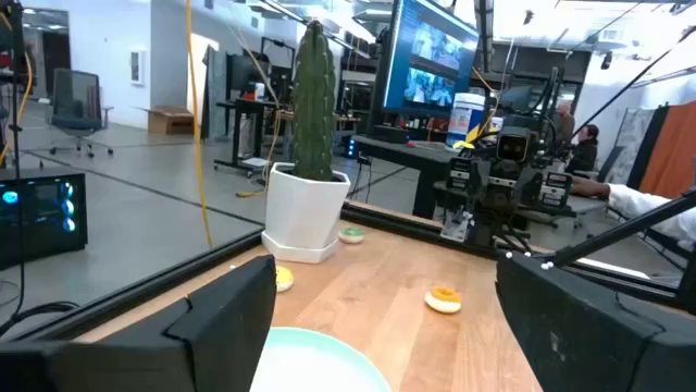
Left or right: where is the yellow-iced donut located at (443, 299) relative to the jaws?
Easy: right.
Distance and direction, both horizontal and vertical, from the gripper's aim to the light blue plate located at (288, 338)? Round it.
8 centimetres left and 21 centimetres down.
How far is the yellow-iced donut located at (443, 299) displaced vertically from the end effector's aim, in the end effector frame? Round it.
Just 25 centimetres down.
